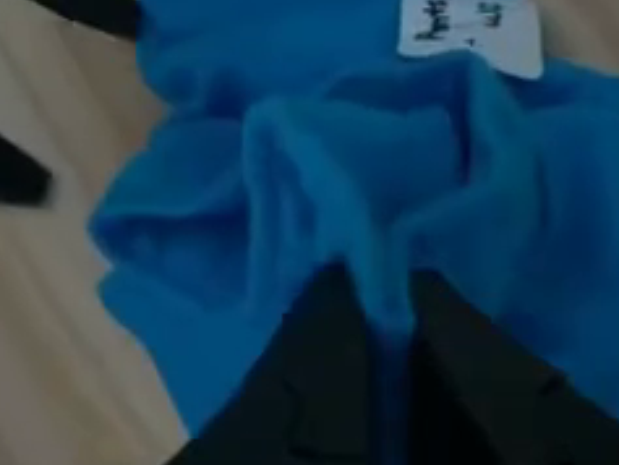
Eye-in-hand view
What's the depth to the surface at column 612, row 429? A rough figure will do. about 3 in
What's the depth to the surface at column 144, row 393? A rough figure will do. about 12 in
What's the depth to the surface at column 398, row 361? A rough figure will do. about 3 in
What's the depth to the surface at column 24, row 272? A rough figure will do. about 12 in
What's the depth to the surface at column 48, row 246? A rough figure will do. about 12 in
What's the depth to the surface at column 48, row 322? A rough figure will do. about 12 in
